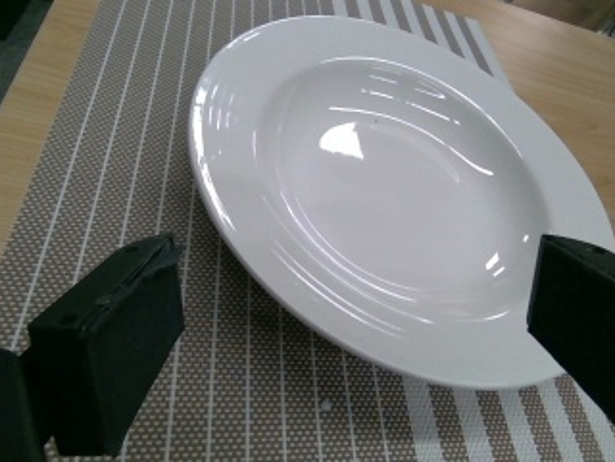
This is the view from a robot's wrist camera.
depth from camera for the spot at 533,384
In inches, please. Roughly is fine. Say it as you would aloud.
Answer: Five inches.
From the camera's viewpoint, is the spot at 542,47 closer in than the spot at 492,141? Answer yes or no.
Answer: No.
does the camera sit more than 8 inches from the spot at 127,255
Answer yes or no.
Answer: No.
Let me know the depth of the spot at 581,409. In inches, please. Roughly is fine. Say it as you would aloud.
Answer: Seven inches.
